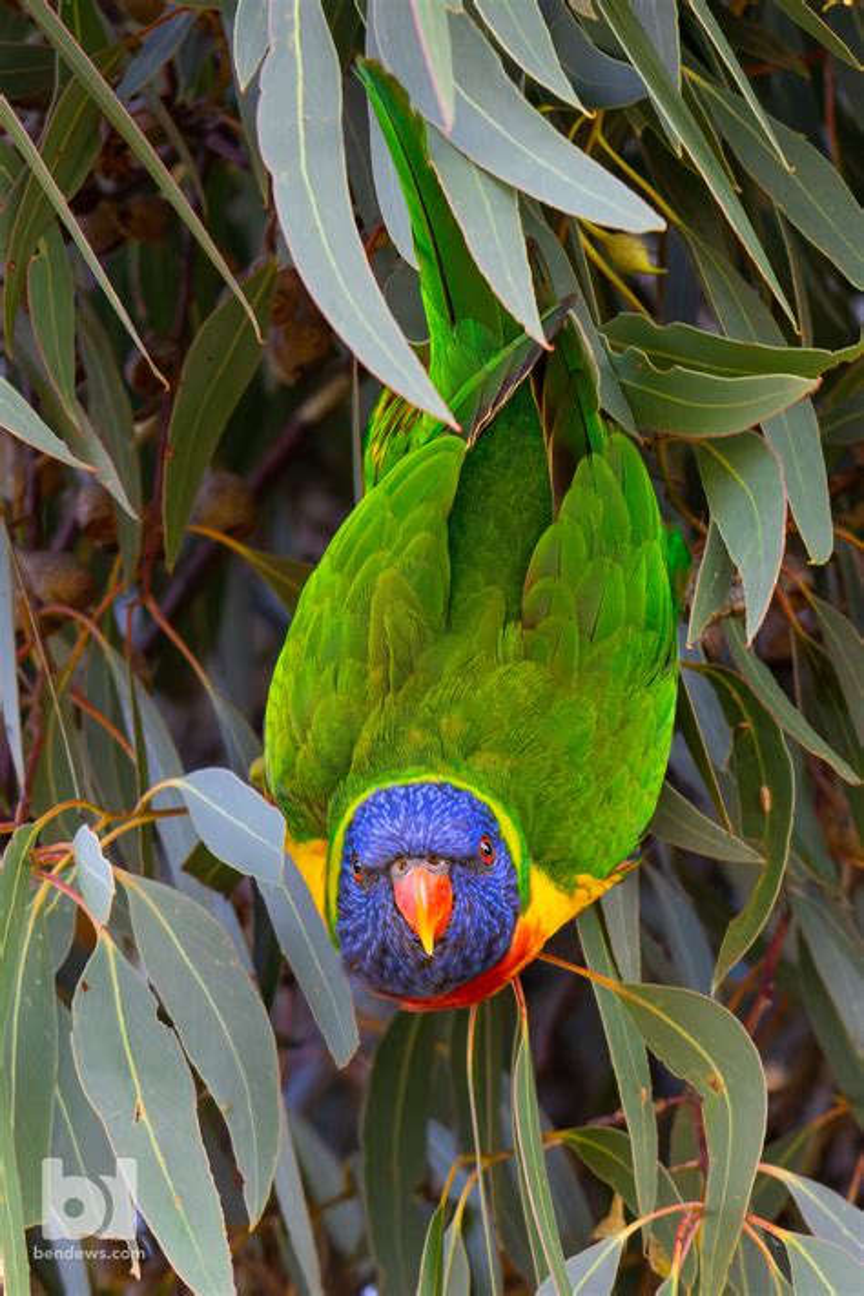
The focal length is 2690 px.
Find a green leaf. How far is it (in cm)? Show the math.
Position in the image: (214, 1021)
Edge pixels: (159, 883), (265, 1203)
Size in pixels = √((265 − 159)² + (1203 − 883)²) = 337 px
True size ≈ 7.3 cm
Distance from the camera = focal length × true size / size in pixels = 2690 × 7.3 / 337 = 58.3 cm
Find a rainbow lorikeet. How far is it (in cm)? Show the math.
Position in the image: (476, 655)
Edge pixels: (396, 86), (454, 1005)
Size in pixels = √((454 − 396)² + (1005 − 86)²) = 921 px
True size ≈ 21.3 cm
Distance from the camera = focal length × true size / size in pixels = 2690 × 21.3 / 921 = 62.2 cm
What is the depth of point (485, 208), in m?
0.533
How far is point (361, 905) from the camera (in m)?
0.626
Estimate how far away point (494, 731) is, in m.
0.623
